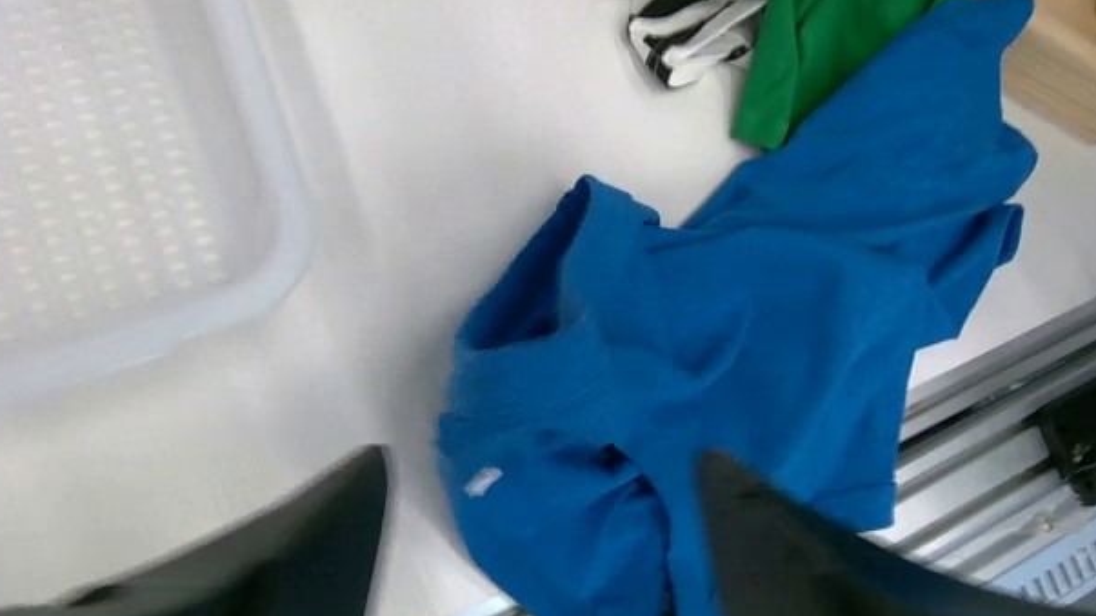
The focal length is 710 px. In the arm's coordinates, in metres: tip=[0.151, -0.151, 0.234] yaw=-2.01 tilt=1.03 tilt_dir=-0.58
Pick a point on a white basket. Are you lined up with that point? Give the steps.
White basket: at (142, 211)
Going straight down, the gripper lands at: (458, 476)
Gap right in the picture ≈ -0.157 m
Gap up in the picture ≈ 0.126 m
Picture right, in the arm's axes = (cos(yaw), sin(yaw)) = (cos(-2.01), sin(-2.01)) = (-0.425, -0.905)
Picture up, in the arm's axes = (-sin(yaw), cos(yaw)) = (0.905, -0.425)
Move = gap right × picture right + gap up × picture up = -0.157 × (-0.425, -0.905) + 0.126 × (0.905, -0.425) = (0.181, 0.089) m
New position = tip + move = (0.151, -0.151) + (0.181, 0.089) = (0.332, -0.062) m
Distance to move = √(0.181² + 0.089²) = 0.202 m
Lined up (within 0.02 m)? 0.202 ≥ 0.02, so no
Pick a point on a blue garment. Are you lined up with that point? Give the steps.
Blue garment: at (751, 333)
Going straight down, the gripper lands at: (458, 476)
Gap right in the picture ≈ 0.154 m
Gap up in the picture ≈ 0.079 m
Picture right, in the arm's axes = (cos(yaw), sin(yaw)) = (cos(-2.01), sin(-2.01)) = (-0.425, -0.905)
Picture up, in the arm's axes = (-sin(yaw), cos(yaw)) = (0.905, -0.425)
Move = gap right × picture right + gap up × picture up = 0.154 × (-0.425, -0.905) + 0.079 × (0.905, -0.425) = (0.006, -0.173) m
New position = tip + move = (0.151, -0.151) + (0.006, -0.173) = (0.157, -0.324) m
Distance to move = √(0.006² + (-0.173)²) = 0.173 m
Lined up (within 0.02 m)? 0.173 ≥ 0.02, so no
